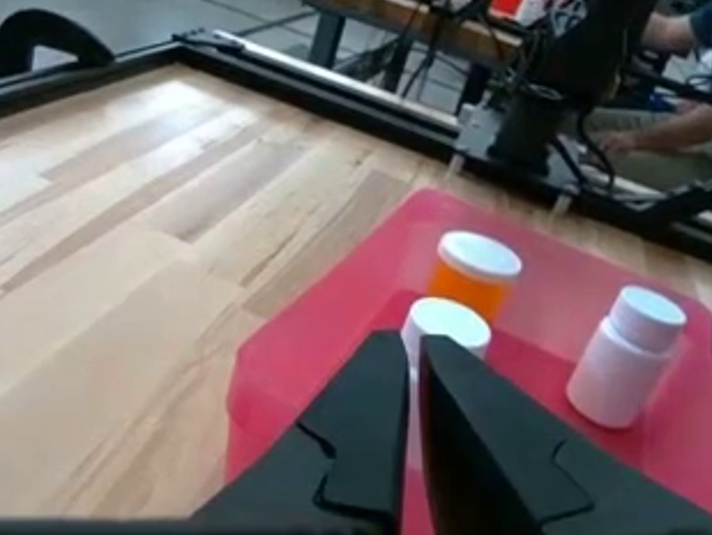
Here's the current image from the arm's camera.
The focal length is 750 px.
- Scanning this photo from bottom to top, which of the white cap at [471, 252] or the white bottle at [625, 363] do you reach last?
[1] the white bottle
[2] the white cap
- [2] the white cap
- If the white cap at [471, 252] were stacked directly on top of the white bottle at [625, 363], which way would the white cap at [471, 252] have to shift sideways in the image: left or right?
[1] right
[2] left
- [1] right
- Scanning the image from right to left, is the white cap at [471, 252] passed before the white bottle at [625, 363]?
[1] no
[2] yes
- [1] no
